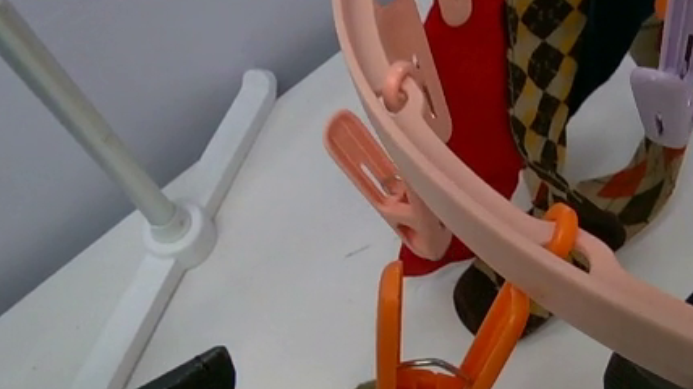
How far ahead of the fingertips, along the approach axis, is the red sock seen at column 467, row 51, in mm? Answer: 197 millimetres
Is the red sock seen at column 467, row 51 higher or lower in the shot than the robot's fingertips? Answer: higher
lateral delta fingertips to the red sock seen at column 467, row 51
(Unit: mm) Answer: 20 millimetres to the right
